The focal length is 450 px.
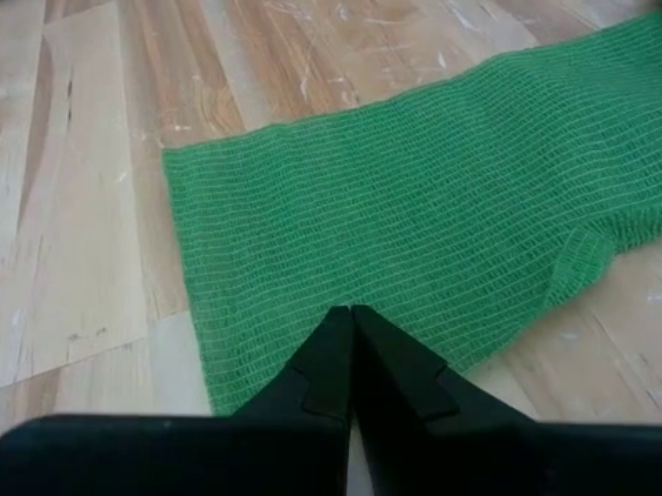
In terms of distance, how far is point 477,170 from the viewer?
130 mm

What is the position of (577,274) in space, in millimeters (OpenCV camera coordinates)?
(57, 6, 107)

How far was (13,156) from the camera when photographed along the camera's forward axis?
0.159 m

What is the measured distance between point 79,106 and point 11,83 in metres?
0.048

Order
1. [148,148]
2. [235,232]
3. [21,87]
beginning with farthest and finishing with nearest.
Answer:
[21,87] → [148,148] → [235,232]

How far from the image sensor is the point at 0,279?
0.127 m

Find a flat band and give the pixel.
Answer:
(444, 207)

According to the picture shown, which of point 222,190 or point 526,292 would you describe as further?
point 222,190

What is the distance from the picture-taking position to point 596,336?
0.331 ft

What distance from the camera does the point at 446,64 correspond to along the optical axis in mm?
159

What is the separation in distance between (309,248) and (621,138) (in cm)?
8.9

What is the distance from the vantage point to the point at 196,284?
0.380 feet

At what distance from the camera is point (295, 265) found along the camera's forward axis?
0.391 feet

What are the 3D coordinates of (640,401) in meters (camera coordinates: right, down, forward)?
(0.061, 0.030, 0.092)

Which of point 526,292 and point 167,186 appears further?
point 167,186

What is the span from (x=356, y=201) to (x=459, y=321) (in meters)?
0.045

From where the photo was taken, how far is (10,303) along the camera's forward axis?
0.398 feet

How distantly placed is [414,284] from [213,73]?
12.1 cm
